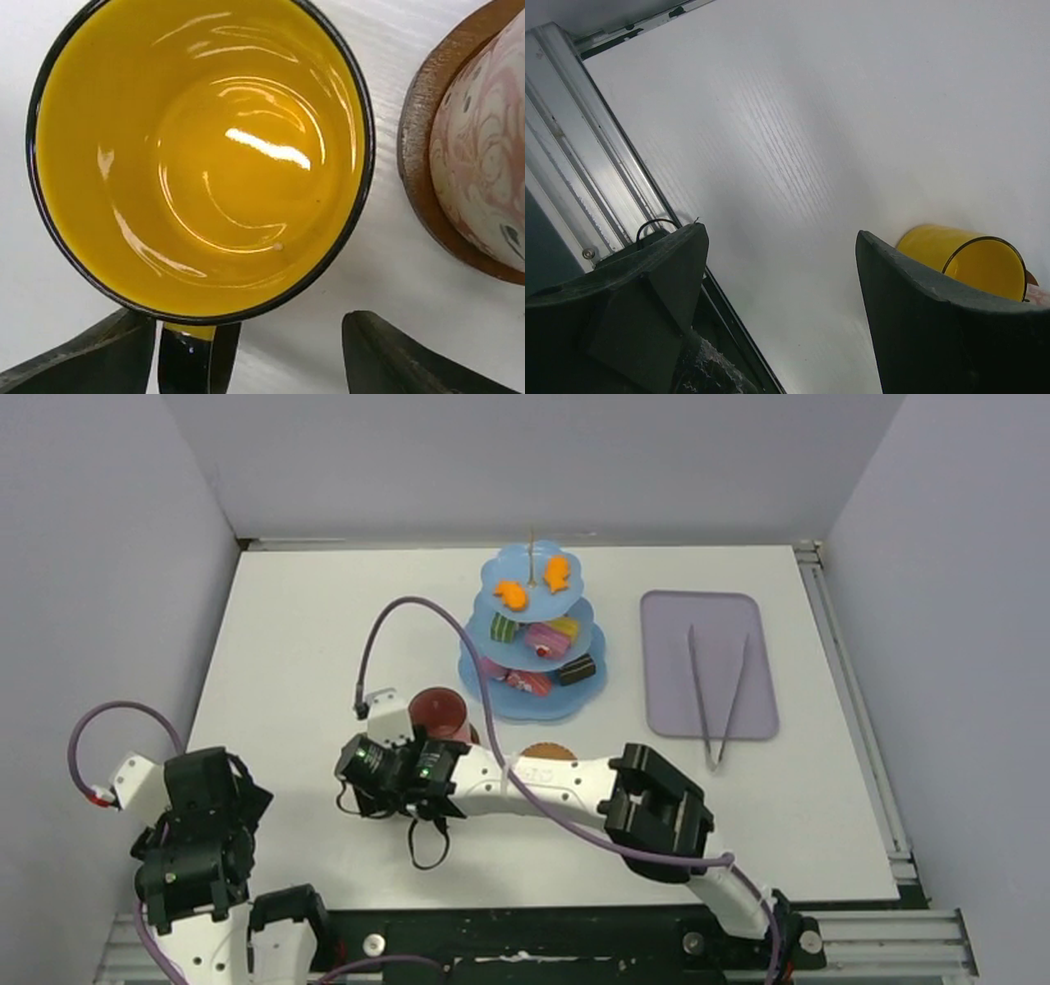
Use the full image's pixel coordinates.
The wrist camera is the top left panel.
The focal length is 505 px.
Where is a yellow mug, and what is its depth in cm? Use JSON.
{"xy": [201, 140], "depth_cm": 15.1}
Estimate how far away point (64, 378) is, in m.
0.090
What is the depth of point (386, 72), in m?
0.194
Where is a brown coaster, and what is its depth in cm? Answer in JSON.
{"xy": [426, 118], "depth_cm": 18.5}
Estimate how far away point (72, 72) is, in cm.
12.4
